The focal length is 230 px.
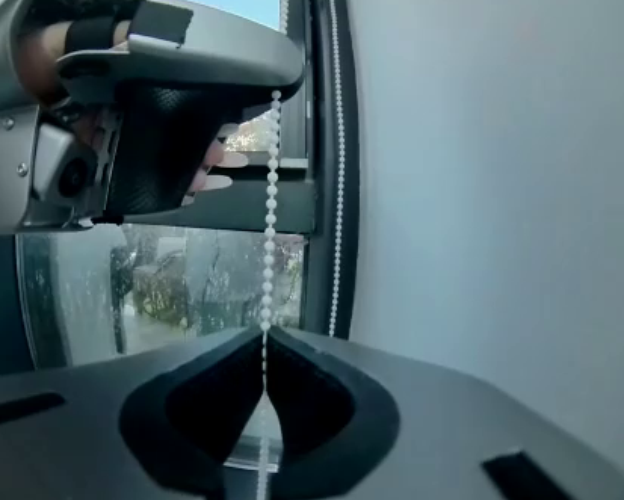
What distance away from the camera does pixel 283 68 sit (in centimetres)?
9.5

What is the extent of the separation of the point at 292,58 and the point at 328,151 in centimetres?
11.4

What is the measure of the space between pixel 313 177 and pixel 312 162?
0.060 ft

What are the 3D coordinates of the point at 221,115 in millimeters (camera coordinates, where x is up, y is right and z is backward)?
(73, -48, -104)

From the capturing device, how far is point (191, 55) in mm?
72

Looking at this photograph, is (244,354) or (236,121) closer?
(244,354)

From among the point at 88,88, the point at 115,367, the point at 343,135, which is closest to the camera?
the point at 115,367

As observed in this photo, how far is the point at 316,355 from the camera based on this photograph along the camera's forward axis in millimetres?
66

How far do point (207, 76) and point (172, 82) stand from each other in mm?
19

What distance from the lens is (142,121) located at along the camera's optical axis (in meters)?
0.089

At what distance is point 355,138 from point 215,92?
14.8 cm

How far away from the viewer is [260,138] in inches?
10.83

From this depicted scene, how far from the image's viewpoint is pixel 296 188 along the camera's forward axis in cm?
26.2

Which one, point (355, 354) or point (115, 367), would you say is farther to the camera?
point (355, 354)

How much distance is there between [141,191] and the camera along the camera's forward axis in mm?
103

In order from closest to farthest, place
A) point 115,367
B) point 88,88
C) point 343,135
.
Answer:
point 115,367 < point 88,88 < point 343,135

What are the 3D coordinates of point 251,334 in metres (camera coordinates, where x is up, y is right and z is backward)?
(-0.031, -0.021, -0.078)

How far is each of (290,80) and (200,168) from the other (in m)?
0.070

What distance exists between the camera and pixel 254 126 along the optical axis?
0.901 ft

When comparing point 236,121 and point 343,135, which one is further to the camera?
point 343,135

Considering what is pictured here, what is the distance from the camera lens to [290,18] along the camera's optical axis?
21.9cm

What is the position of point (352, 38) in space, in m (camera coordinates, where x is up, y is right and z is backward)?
(0.225, 0.055, -0.189)

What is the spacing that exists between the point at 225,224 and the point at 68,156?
0.638 ft
